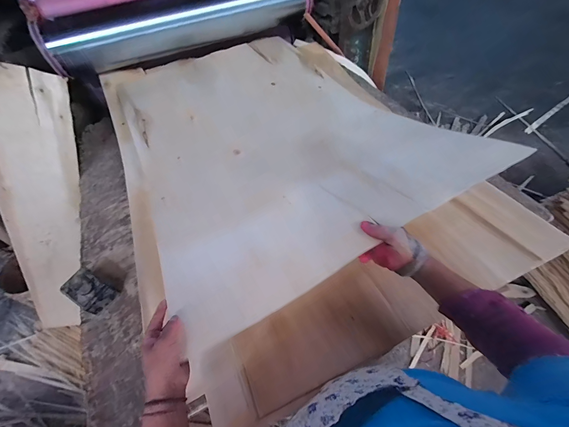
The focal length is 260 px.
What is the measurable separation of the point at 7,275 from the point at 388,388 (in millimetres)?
1750

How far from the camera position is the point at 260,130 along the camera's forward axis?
3.013 ft

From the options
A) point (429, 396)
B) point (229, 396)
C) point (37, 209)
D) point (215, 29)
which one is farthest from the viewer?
point (215, 29)

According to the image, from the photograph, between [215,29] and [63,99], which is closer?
[63,99]

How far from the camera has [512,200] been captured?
2.137 ft

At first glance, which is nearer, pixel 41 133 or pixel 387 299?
pixel 387 299

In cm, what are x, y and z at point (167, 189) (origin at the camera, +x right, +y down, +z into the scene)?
(-34.3, -7.1, 75.3)

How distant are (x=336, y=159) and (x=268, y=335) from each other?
464 mm

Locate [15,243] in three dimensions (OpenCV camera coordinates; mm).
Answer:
(-1111, 126, 1062)

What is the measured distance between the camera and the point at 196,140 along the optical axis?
2.987 ft

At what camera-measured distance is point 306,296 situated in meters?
0.552

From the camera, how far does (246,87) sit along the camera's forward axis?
1.082m

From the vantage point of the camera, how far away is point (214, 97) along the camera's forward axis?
104.3 centimetres

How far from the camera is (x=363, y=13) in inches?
44.96

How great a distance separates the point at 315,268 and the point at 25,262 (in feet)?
4.449

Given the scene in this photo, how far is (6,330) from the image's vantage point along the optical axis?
4.811ft

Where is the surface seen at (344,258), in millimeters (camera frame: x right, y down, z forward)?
(106, 80, 455)

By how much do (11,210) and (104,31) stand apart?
0.813m

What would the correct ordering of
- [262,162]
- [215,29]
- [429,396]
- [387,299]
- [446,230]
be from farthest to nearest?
[215,29]
[262,162]
[446,230]
[387,299]
[429,396]

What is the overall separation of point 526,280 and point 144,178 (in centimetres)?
183.8

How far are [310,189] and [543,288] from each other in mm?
1437

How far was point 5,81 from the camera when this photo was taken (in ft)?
2.555

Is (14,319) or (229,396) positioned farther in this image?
(14,319)
